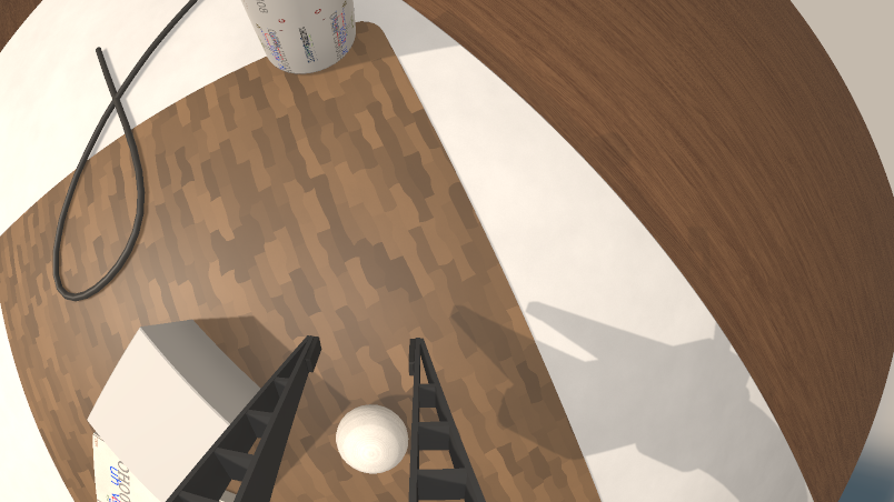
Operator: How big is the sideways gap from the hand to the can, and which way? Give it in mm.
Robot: left 44 millimetres
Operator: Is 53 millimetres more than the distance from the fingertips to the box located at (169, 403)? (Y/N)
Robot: N
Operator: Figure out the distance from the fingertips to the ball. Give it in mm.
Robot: about 70 millimetres
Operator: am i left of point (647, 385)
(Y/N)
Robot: Y
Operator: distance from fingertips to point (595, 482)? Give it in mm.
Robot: about 217 millimetres
